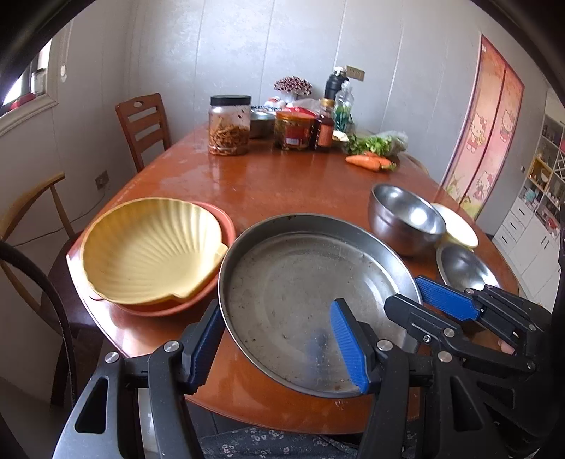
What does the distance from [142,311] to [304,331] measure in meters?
0.12

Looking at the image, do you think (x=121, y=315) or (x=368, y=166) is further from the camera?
(x=368, y=166)

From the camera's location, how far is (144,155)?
45.10 inches

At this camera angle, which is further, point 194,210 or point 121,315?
point 194,210

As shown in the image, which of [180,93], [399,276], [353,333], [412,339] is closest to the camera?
[353,333]

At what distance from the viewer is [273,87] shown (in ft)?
3.09

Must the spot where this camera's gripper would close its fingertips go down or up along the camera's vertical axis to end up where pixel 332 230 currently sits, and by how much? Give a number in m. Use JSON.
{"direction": "up", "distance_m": 0.048}

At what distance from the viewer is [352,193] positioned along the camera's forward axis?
381 mm

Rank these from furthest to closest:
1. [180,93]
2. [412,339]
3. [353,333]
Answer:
[180,93] > [412,339] > [353,333]

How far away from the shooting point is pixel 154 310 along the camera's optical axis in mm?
137

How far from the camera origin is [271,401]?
12.7 centimetres

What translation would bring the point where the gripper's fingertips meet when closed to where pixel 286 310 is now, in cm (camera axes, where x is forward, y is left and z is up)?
(0.4, -0.4, -0.6)

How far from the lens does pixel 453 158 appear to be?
1253mm

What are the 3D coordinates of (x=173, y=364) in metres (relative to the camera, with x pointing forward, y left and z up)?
(0.065, 0.040, -0.044)

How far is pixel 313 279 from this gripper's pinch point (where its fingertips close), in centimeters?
3.6

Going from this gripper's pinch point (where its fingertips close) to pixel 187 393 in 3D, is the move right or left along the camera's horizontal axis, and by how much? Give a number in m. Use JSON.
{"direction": "left", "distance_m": 0.034}

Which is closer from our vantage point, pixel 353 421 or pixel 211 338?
pixel 211 338

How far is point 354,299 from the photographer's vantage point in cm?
14.7

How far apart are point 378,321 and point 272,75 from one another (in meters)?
1.29

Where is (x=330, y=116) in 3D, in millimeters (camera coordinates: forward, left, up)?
(489, -133, 345)

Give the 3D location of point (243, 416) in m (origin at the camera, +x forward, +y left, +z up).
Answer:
(0.115, 0.025, -0.119)

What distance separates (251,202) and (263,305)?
20.8 cm

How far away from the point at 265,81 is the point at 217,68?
0.29 metres

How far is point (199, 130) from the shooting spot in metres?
0.61

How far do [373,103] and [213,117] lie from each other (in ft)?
3.79

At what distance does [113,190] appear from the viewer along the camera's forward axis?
3.304 ft

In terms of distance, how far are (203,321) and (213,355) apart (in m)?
0.02
